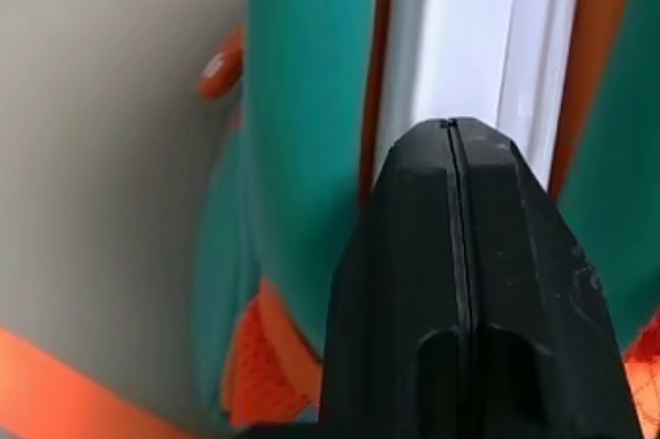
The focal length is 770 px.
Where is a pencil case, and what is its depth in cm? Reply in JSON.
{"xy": [476, 18], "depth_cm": 11.3}
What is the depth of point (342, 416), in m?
0.070
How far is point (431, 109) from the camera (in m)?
0.112
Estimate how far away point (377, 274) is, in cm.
8.4
